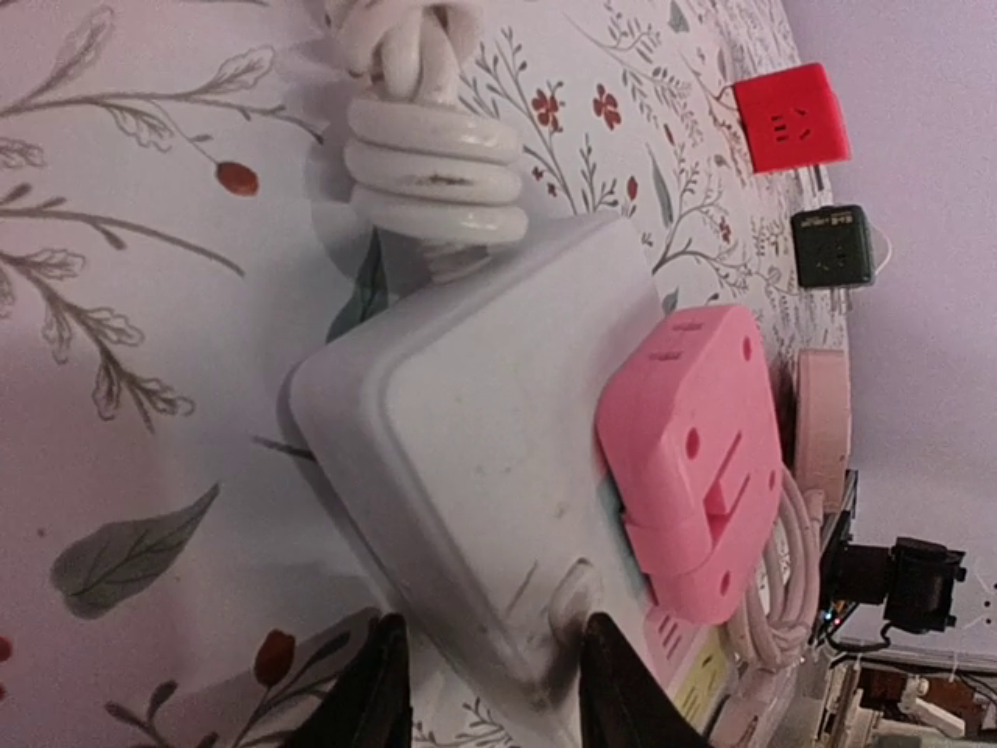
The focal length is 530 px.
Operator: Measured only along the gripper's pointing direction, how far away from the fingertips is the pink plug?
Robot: 1.5cm or so.
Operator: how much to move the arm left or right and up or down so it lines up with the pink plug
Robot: Approximately 3.4cm to the right and 3.9cm up.
